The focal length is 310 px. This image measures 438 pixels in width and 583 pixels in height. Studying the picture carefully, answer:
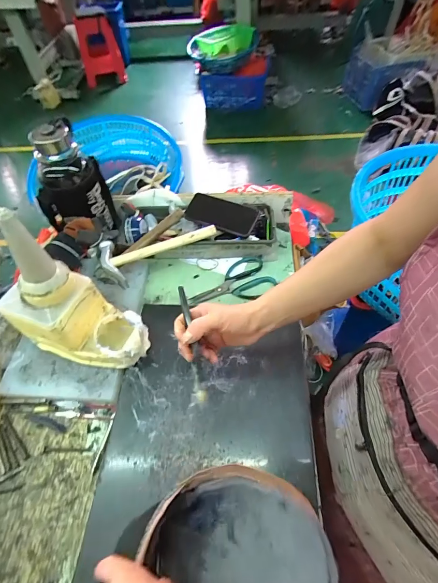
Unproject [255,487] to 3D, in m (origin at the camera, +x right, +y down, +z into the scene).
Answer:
(0.046, 0.245, 0.384)

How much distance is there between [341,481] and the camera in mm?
454

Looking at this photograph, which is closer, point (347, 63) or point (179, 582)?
point (179, 582)

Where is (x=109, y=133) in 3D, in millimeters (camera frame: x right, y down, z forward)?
(-426, -615, 1197)

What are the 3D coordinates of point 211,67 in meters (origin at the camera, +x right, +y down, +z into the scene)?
(-0.050, -1.477, 2.031)

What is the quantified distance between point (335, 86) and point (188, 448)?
2602 millimetres

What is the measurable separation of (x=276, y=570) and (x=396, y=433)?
0.703 ft

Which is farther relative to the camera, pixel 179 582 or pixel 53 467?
pixel 53 467

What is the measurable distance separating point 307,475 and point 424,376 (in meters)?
0.260

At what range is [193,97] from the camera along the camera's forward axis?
247.2 cm

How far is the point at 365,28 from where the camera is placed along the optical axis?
1.933m

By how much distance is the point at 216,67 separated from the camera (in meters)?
2.024

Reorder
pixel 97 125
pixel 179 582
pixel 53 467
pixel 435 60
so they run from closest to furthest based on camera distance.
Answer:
pixel 179 582 → pixel 53 467 → pixel 97 125 → pixel 435 60

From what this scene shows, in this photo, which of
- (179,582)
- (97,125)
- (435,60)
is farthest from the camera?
(435,60)

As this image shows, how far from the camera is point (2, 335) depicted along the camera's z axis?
539 millimetres

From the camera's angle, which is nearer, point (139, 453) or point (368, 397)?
point (368, 397)

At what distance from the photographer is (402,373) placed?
0.290 m

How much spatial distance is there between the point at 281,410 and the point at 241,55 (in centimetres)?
229.9

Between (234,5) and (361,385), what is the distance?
2.508m

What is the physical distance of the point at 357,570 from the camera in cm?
47.6

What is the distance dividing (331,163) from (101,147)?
4.274 ft

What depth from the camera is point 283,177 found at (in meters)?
1.918

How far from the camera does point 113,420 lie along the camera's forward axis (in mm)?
500
